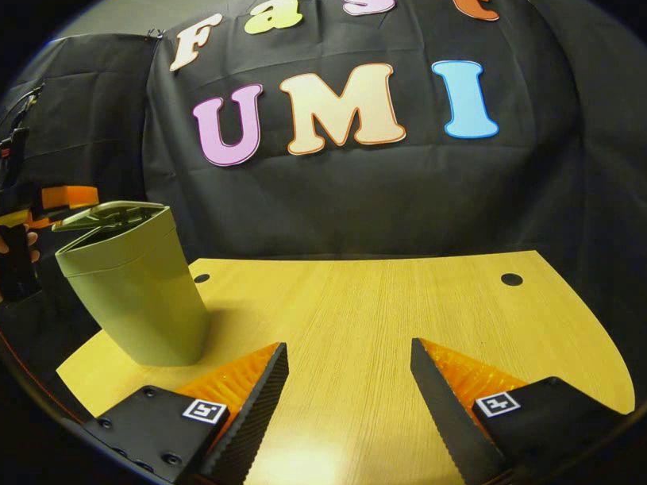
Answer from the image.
Is distance camera to the wooden table at (355, 298) smaller than 0.99 m? Yes or no? yes
Seen from the camera, which is farther off, the pale green desktop bin at (132, 290) or the spot at (226, 381)? Answer in a sentence. Of the pale green desktop bin at (132, 290) and the spot at (226, 381), the camera is farther from the pale green desktop bin at (132, 290).
Tell me how far into the scene the spot at (365, 400) sits, measured from the camera. Answer in a sentence. The range from the camera to the spot at (365, 400) is 0.245 m.
Pick the farther one: the spot at (221, 296) or the spot at (140, 117). Answer in a sentence. Of the spot at (221, 296) and the spot at (140, 117), the one with the larger depth is the spot at (140, 117).
Tell me how far into the scene the spot at (474, 394) sits, measured from the camera. Answer in a sentence. Relative to the camera, the spot at (474, 394) sits at a depth of 0.074 m.
From where this photo was taken, how far away is the spot at (290, 108)? Answer in a sentence. The spot at (290, 108) appears at a camera distance of 0.684 m.
